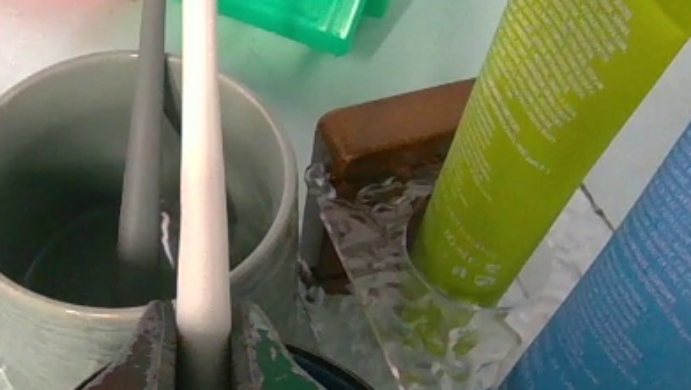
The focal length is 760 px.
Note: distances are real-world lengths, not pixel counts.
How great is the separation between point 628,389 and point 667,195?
0.043 metres

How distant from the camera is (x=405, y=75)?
1.150 ft

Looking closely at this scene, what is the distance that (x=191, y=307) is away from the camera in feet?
0.406

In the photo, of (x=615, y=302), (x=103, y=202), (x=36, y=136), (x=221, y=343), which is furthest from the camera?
(x=103, y=202)

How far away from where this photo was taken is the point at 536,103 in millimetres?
169

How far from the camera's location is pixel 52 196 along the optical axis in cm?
23.9

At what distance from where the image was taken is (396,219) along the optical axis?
223mm

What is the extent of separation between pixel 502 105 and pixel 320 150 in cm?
6.7

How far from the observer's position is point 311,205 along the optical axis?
0.771ft

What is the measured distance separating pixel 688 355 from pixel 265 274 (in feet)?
0.291

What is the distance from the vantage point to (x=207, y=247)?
0.433 ft

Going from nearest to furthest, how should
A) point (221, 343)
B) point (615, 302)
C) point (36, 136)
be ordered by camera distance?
point (221, 343)
point (615, 302)
point (36, 136)

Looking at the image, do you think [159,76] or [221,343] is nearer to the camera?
[221,343]

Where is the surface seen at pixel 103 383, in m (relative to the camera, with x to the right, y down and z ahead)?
(-0.032, 0.025, 0.096)

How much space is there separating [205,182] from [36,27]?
25.4cm

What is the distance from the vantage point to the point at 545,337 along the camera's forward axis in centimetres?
18.7

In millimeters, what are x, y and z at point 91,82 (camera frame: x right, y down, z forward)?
(-75, -34, 217)

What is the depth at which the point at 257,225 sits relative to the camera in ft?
0.762

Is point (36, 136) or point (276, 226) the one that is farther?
point (36, 136)

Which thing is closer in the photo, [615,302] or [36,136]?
[615,302]

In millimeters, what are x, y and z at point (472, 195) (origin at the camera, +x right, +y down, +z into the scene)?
(30, 0, 196)

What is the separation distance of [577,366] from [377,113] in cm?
9.0

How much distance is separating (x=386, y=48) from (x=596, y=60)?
0.212 metres
